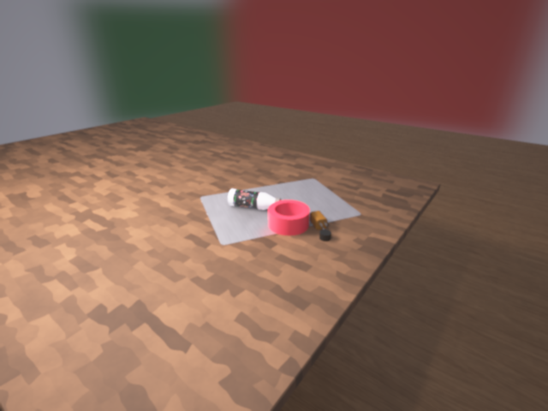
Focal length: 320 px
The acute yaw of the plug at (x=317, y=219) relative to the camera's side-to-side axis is 74°.
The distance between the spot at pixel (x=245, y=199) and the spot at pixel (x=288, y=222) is 184 mm.
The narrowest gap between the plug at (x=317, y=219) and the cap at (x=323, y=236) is 10 mm.
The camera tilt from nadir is 63°.
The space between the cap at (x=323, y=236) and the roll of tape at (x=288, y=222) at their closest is 43 mm.
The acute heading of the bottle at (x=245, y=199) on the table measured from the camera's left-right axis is 16°.
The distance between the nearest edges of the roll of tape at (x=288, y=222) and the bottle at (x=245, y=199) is 14 mm.
